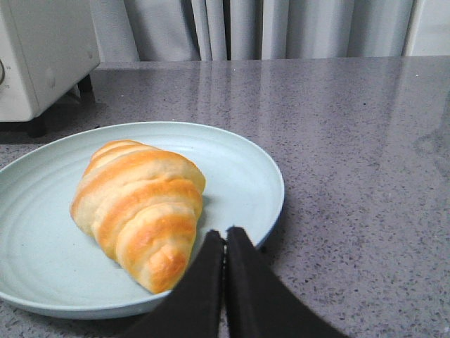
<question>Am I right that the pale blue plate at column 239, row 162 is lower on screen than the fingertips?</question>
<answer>No.</answer>
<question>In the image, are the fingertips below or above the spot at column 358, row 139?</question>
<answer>In the image, the fingertips are below the spot at column 358, row 139.</answer>
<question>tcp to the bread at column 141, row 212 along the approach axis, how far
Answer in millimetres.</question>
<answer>The bread at column 141, row 212: 70mm.</answer>
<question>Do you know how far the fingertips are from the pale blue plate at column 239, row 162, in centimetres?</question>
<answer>I'd put it at 16.3cm.</answer>
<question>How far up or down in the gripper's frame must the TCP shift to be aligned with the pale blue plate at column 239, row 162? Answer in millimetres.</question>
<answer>Shift 27mm down.</answer>
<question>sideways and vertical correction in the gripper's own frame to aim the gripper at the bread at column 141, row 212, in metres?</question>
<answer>Go 0.047m left and 0.022m down.</answer>
